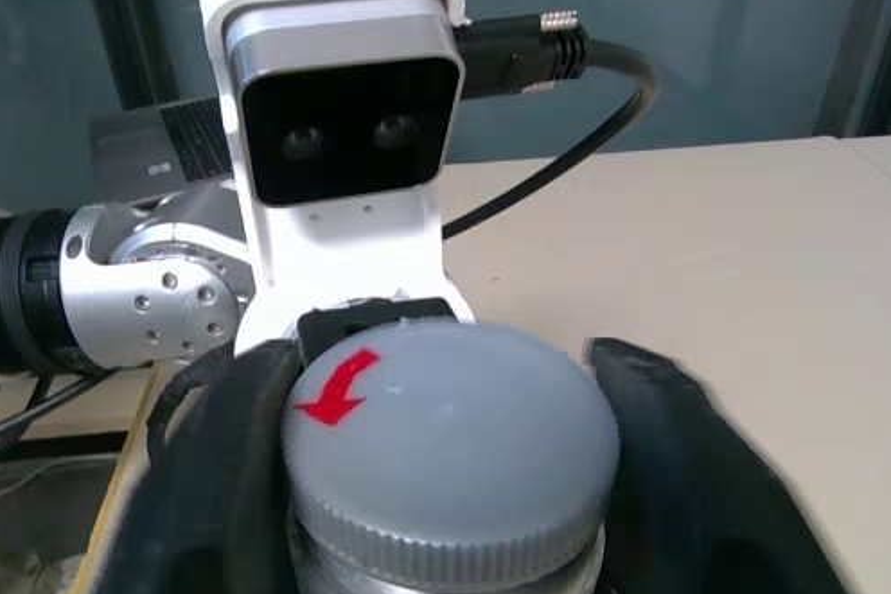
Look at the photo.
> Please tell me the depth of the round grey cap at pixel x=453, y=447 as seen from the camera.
9.6 centimetres
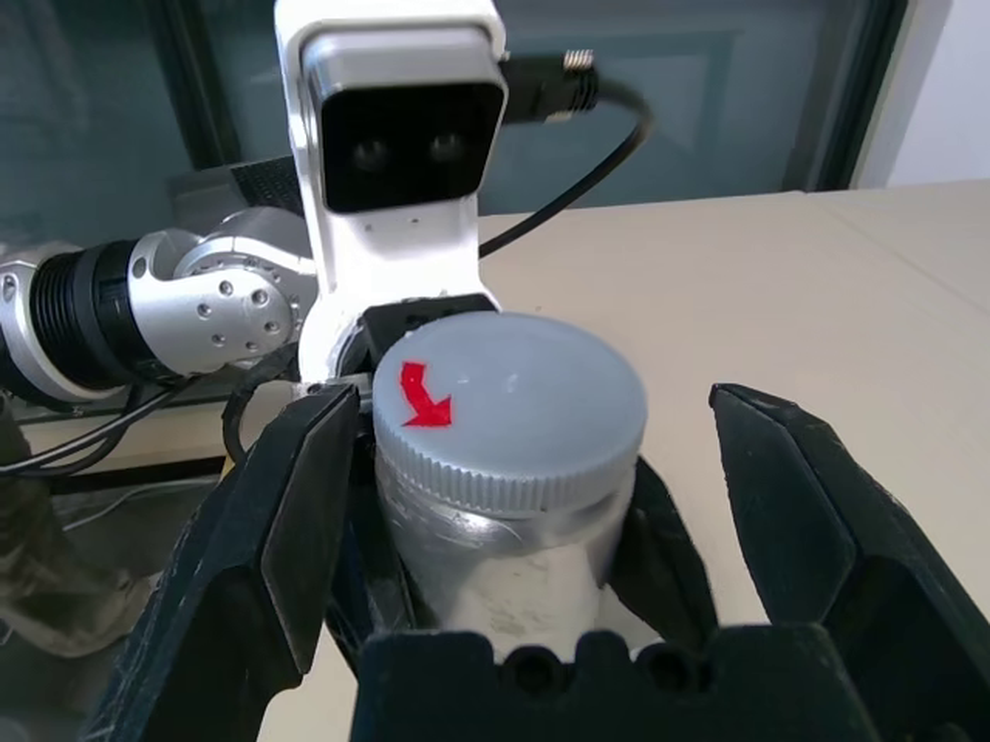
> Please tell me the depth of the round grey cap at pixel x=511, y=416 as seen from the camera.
11.0 centimetres
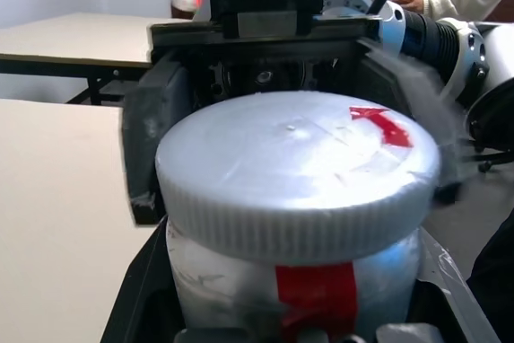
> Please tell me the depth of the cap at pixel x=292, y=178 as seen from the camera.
6.7 centimetres
